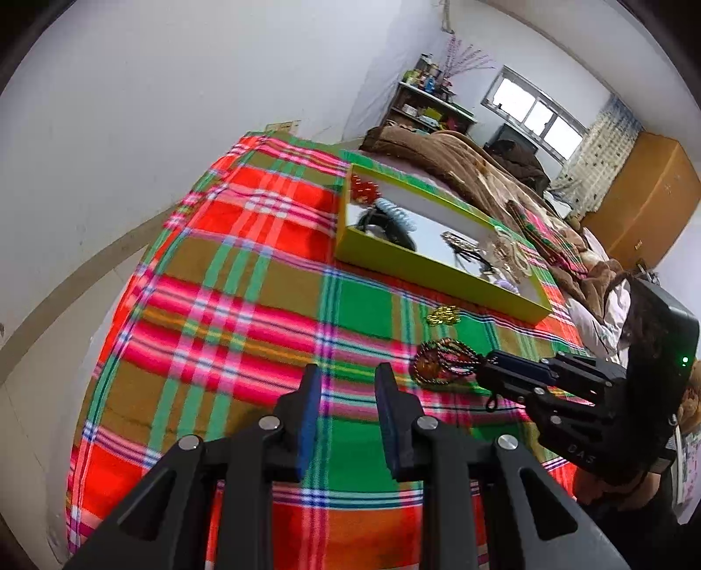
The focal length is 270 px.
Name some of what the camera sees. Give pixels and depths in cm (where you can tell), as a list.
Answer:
- plaid cloth (246, 307): 16.5 cm
- brown blanket (465, 162)
- wooden wardrobe (644, 197)

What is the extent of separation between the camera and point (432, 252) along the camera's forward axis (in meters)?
0.285

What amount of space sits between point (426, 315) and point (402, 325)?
30 millimetres

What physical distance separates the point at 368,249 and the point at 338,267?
0.029m

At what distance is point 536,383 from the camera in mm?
141

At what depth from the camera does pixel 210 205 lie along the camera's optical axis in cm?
20.8

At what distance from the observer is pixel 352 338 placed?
18.2 cm

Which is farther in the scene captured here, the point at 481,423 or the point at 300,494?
the point at 481,423

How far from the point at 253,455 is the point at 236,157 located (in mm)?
325

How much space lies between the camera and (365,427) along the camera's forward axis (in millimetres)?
145

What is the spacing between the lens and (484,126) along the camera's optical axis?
6.305 feet

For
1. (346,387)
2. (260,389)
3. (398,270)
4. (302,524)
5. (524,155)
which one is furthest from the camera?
(524,155)

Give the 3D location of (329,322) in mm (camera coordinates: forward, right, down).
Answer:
(183, -11, 14)

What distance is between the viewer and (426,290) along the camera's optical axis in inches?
9.52

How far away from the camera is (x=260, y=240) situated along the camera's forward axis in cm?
20.4

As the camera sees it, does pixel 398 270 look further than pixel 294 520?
Yes

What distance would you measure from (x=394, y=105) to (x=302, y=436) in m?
2.543

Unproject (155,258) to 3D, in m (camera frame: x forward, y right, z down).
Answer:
(0.158, -0.138, -0.031)
